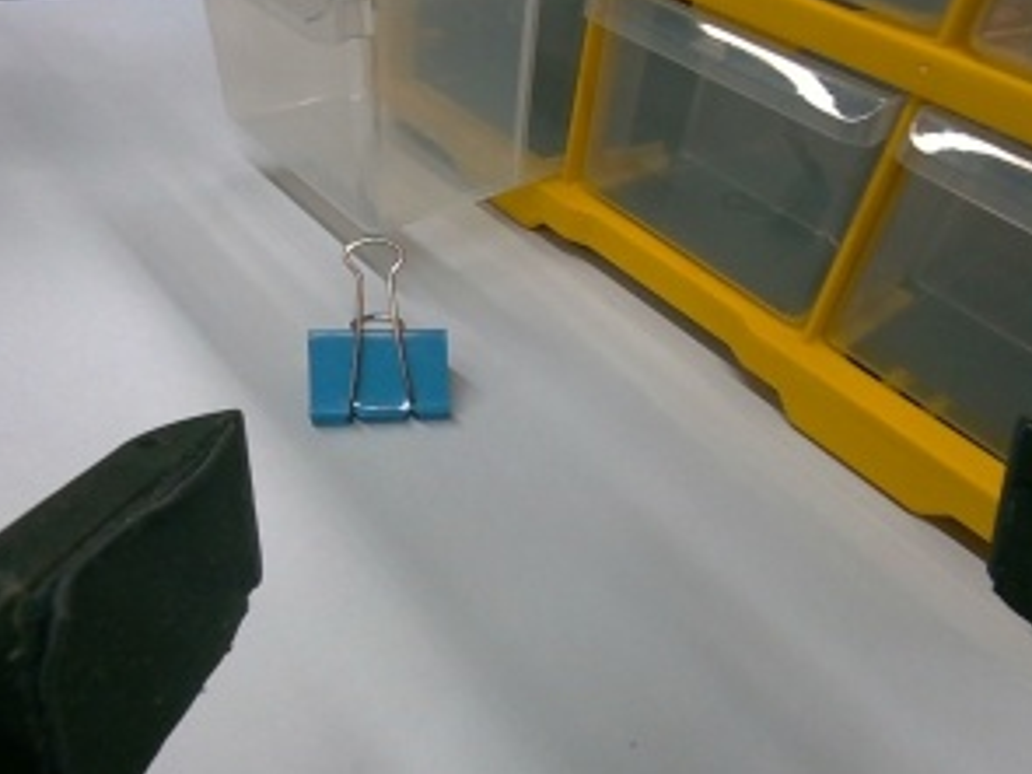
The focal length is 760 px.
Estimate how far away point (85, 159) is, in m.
0.32
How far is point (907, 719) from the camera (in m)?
0.18
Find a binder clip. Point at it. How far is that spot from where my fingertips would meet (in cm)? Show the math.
Where the fingertips would meet: pixel (618, 435), depth ≈ 11.2 cm
Binder clip: pixel (376, 362), depth ≈ 23.3 cm
Forward = object depth - fingertip depth = 23.3 - 11.2 = 12.1 cm
Right of the fingertips ≈ -6.5 cm
Down from the fingertips ≈ -1.5 cm
Distance = sqrt(forward^2 + right^2 + down^2) = sqrt(12.1^2 + (-6.5)^2 + (-1.5)^2) = 13.8 cm
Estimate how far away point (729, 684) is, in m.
0.18
